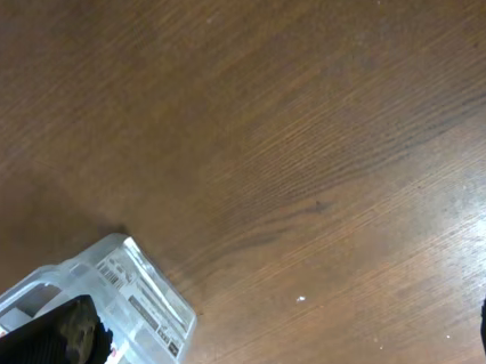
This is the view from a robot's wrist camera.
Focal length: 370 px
The depth of the container located at (146, 314) is 26.9 centimeters.
The lateral offset of the container located at (146, 314) from the gripper fingertips is 9.5 centimeters left.
